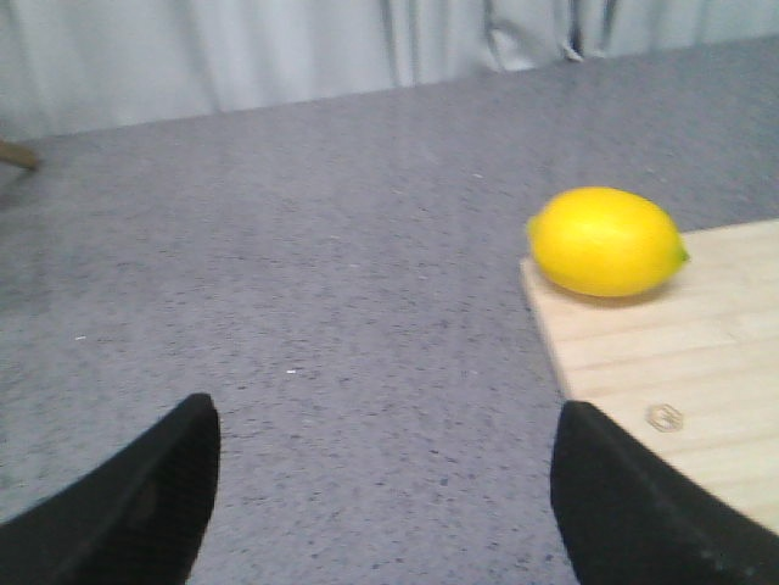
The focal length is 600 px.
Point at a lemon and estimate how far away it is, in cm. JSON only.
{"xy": [605, 241], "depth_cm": 33.9}
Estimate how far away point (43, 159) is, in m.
0.620
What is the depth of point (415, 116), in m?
0.611
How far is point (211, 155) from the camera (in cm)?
59.4
